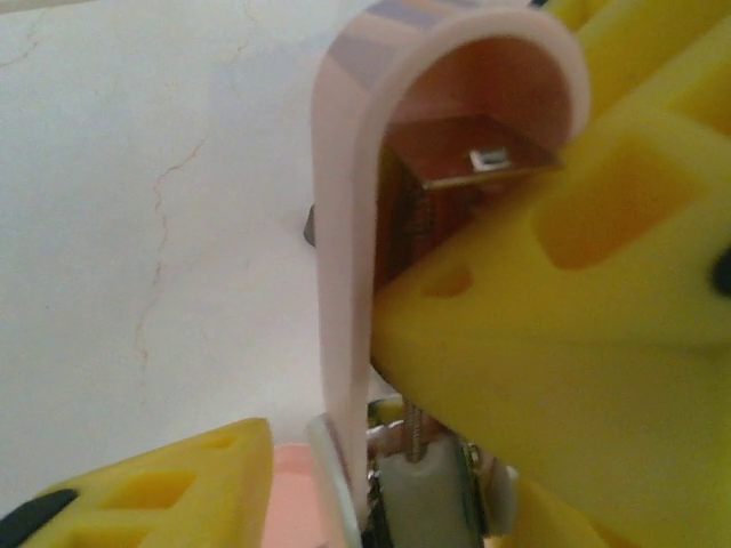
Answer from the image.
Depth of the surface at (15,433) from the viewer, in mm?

237 millimetres.

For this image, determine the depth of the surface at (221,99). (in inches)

16.7 inches.

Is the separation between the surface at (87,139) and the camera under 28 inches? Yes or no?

Yes.

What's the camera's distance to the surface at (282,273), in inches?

13.3 inches.

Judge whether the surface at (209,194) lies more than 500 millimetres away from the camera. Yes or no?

No.

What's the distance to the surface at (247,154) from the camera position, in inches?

15.6 inches.

